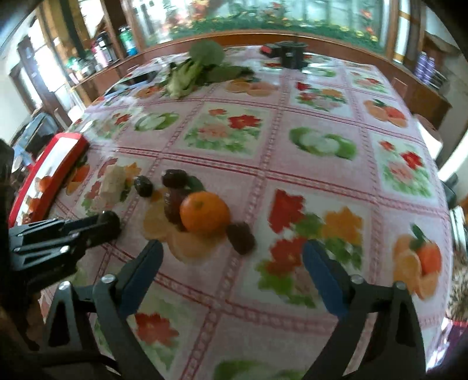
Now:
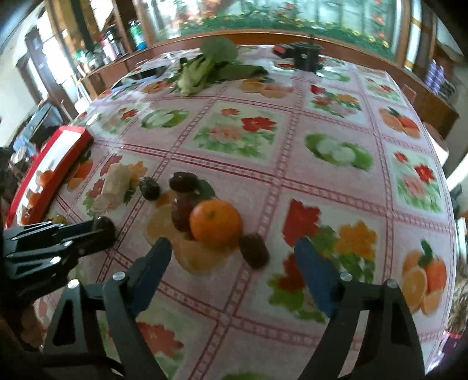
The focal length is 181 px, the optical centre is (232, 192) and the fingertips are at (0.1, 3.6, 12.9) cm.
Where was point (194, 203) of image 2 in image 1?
[184, 196]
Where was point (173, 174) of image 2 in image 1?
[165, 172]
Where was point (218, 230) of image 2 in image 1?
[206, 219]
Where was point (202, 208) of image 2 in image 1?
[191, 199]
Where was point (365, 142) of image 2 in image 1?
[350, 133]
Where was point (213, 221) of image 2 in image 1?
[201, 210]
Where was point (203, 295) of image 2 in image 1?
[195, 282]
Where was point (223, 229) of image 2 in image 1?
[211, 219]
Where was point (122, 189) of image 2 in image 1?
[118, 189]
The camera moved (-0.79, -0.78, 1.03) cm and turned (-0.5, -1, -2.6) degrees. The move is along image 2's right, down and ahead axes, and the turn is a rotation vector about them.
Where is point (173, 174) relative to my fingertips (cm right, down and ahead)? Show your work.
In image 1: (165, 172)
Lens distortion: small
Corrected for the turn = (165, 172) rotated by (0.5, 1, 2.6) degrees = (170, 168)
Parallax in y = 168 − 174 = -6 px, too small to triangulate
Depth ≈ 15.8 cm
Right of the camera ≈ -5.4 cm
Down from the camera ≈ -1.7 cm
Offset = (right, down, depth) − fingertips = (-5.4, -1.7, 15.8) − (0.1, 3.6, 12.9) = (-5.5, -5.3, 2.9) cm
If I closed now, would that point be between the fingertips? no
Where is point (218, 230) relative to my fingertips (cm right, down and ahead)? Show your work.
In image 1: (206, 219)
Lens distortion: small
Corrected for the turn = (206, 219) rotated by (0.5, 1, 2.6) degrees = (208, 216)
Parallax in y = 216 − 230 = -14 px
Pixels from centre = 216 − 192 = 24 px
Depth = (focal length × move down − pixels from centre × move ahead) ÷ parallax = (181 × (-0.78) − 24 × 1.03) ÷ (-14) = (-141.18 − 24.72) ÷ (-14) = -165.9 ÷ (-14) = 11.8 cm
Right of the camera = (x − centre x) × depth ÷ focal length = (218 − 232) × 11.8 ÷ 181 = -0.9 cm
Down from the camera = (y − centre y) × depth ÷ focal length = (230 − 192) × 11.8 ÷ 181 = 2.5 cm
Offset = (right, down, depth) − fingertips = (-0.9, 2.5, 11.8) − (0.1, 3.6, 12.9) = (-1.0, -1.1, -1.1) cm
If I closed now, would that point be between the fingertips? maybe
